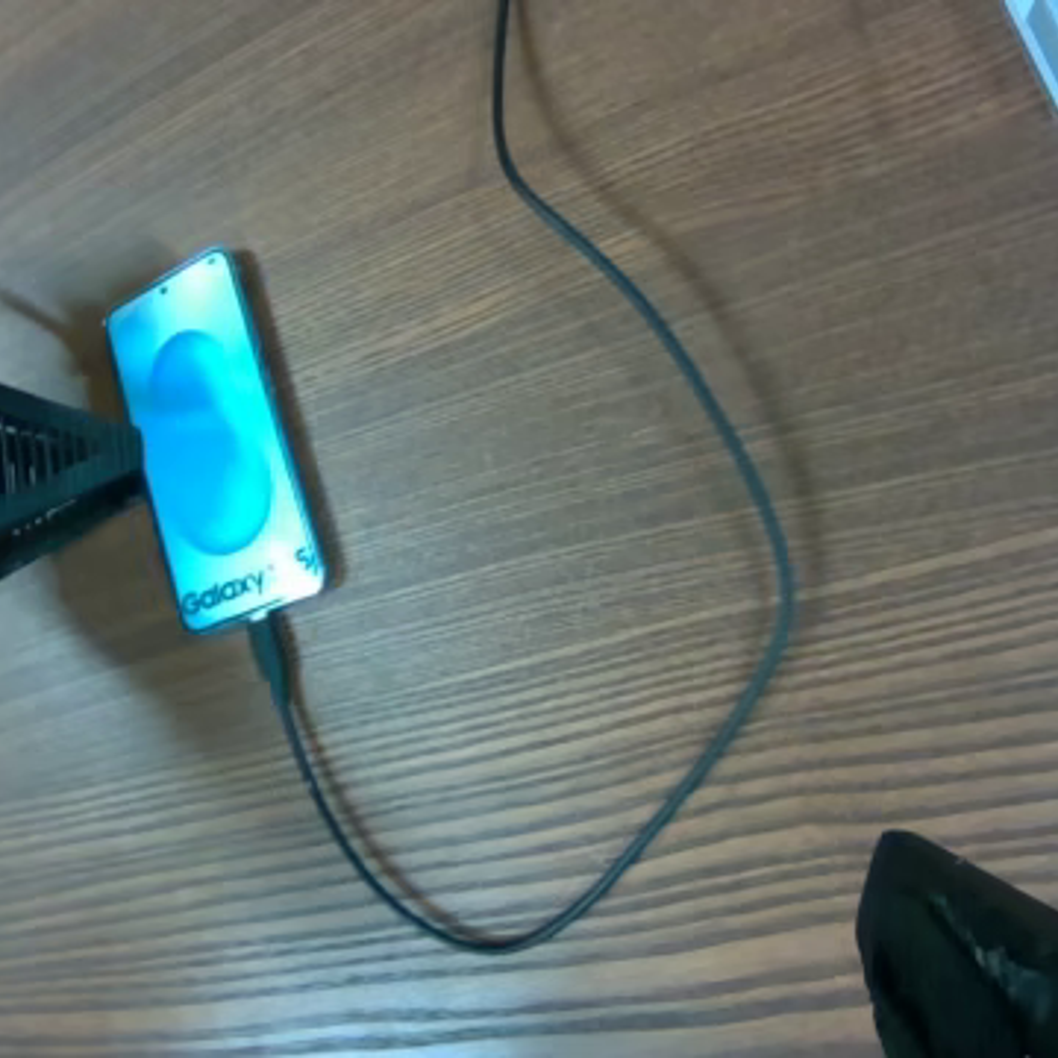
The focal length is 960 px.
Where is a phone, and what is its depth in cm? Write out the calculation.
Position in the image: (186, 342)
Edge pixels: (163, 281), (260, 615)
Apparent size = sqrt((260 - 163)^2 + (615 - 281)^2) = 348 px
True size: about 14.5 cm
Depth = focal length * true size / apparent size = 960 * 14.5 / 348 = 40.0 cm
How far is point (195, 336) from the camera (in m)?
0.39
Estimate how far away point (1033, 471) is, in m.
0.27
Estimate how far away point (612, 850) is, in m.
0.32
